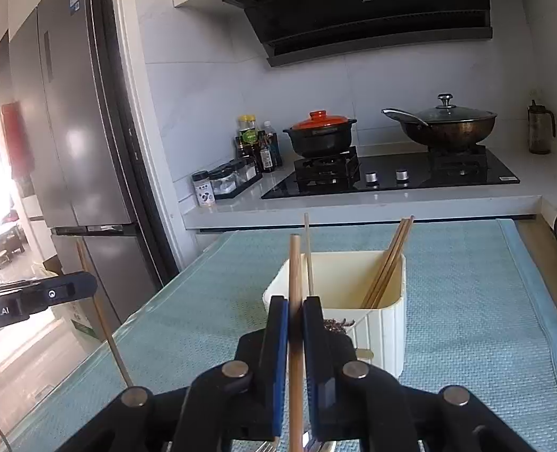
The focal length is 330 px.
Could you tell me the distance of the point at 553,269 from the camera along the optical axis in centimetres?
42.6

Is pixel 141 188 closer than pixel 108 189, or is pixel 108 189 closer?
pixel 141 188

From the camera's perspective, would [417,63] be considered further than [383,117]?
No

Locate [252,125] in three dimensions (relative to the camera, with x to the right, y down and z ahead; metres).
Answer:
(-0.112, -0.416, 1.309)

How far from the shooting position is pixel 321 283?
0.446 metres

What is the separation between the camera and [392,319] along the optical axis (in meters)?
0.310

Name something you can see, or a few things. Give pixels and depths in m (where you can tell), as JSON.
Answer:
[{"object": "cream box", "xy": [383, 329], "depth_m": 0.313}, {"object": "pale chopstick", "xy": [296, 276]}, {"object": "tall grey fridge", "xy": [87, 117], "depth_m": 0.943}]

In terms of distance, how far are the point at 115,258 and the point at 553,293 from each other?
1.350 metres

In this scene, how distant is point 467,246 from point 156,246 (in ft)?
2.933

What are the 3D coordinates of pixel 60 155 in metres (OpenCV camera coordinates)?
(-0.905, -0.282, 1.103)

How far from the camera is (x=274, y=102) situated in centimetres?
131.6

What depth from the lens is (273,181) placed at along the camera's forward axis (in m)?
1.145

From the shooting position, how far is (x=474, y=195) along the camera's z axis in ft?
2.185

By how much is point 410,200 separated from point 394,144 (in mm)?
570

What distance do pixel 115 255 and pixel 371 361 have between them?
1116 millimetres

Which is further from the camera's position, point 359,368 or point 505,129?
point 505,129

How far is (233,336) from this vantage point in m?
0.498

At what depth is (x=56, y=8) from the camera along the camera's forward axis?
82.1 centimetres
